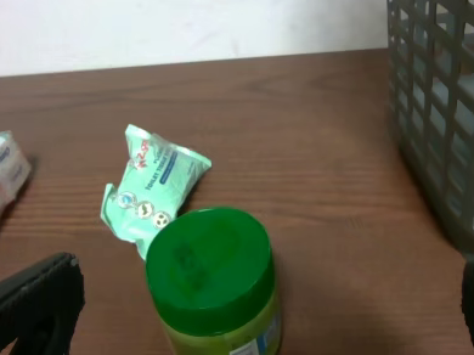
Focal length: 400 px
In the picture, is moving to the small mint sachet at [150, 185] from the centre a move towards or away from the left edge?
towards
If someone looks at this photo as it is, which side, right or left, should they search for the small mint sachet at [150, 185]?
left
If you convert top-origin pixel y to y-up coordinates using y' = height - y, which has the larger y', the green-lidded jar or the small mint sachet at [150, 185]?
the small mint sachet
